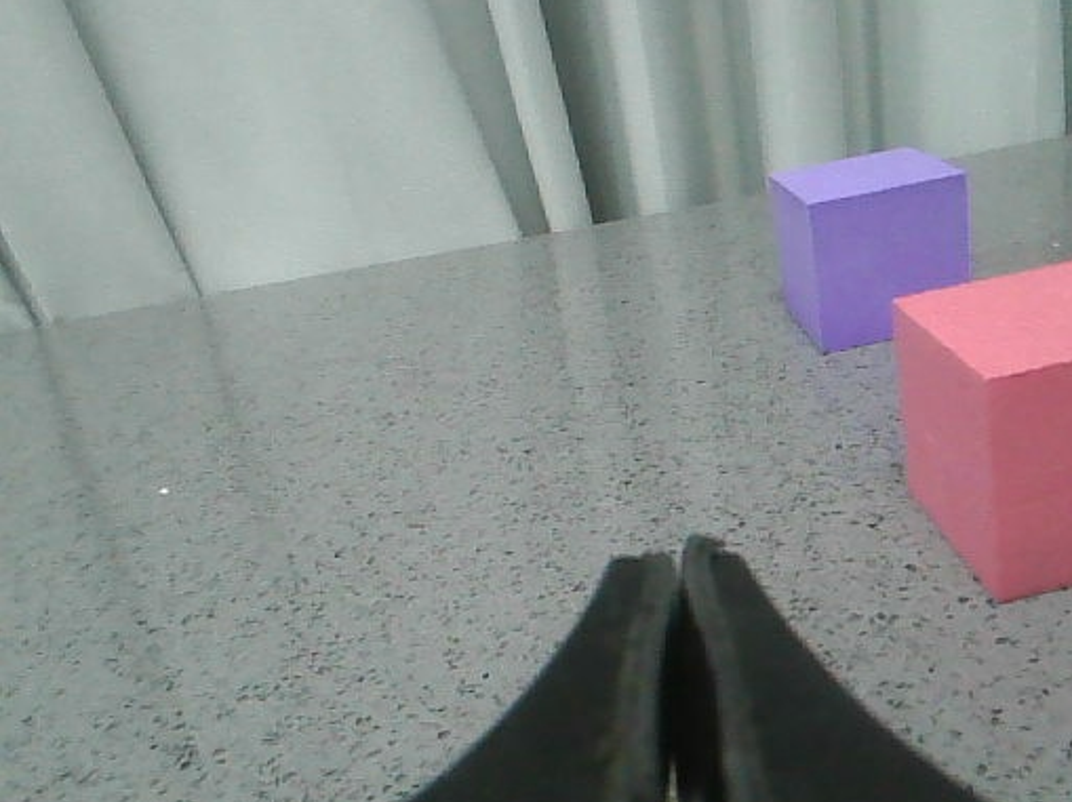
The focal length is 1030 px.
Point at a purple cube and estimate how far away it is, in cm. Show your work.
Position in the image: (870, 228)
Opposite edges: (783, 265), (967, 230)
Apparent size = sqrt((967 - 783)^2 + (265 - 230)^2) = 187 px
Physical size: about 7.5 cm
Distance = focal length * physical size / apparent size = 1030 * 7.5 / 187 = 41.3 cm
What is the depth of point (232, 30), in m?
0.574
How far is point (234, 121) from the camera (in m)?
0.594
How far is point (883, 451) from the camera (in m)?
0.320
